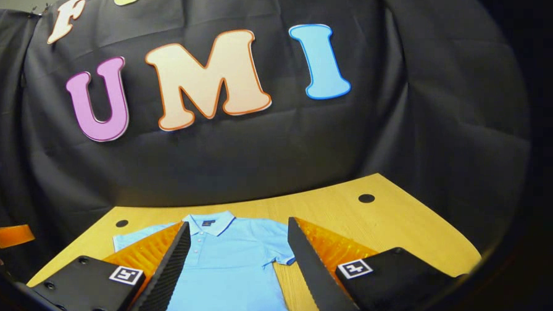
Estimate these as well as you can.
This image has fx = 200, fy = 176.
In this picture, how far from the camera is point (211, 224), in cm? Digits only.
54.4

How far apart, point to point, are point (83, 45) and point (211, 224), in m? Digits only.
0.864

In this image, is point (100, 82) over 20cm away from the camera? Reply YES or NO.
YES.

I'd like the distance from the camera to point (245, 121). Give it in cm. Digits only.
57.8

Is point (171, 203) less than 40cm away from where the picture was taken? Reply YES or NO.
NO.

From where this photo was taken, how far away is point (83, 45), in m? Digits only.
0.333

